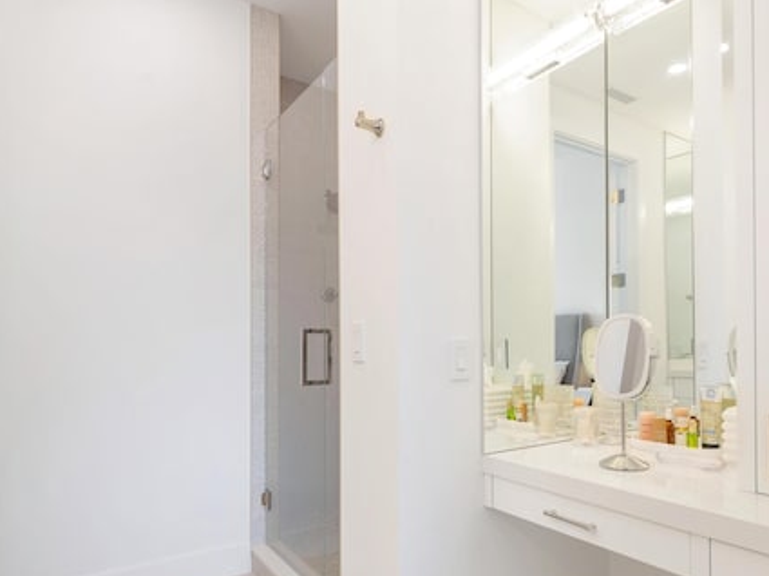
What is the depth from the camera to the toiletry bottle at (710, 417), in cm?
160.4
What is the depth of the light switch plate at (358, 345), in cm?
166.0
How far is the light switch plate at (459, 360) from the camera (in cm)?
160.9
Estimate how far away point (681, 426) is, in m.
1.711
